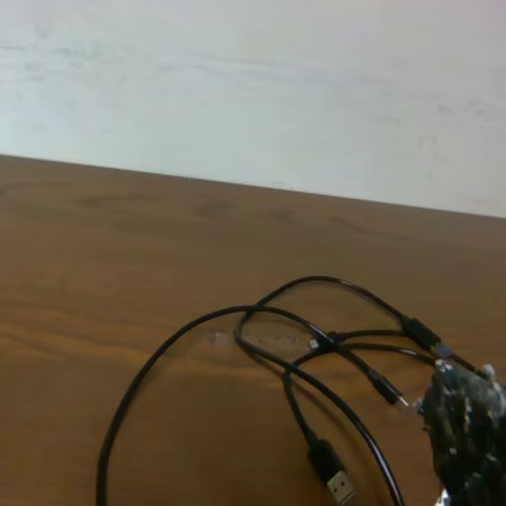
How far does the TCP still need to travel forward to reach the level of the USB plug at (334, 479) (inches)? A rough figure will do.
4 inches
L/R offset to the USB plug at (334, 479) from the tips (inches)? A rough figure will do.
right 3 inches
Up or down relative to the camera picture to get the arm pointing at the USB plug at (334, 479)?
down
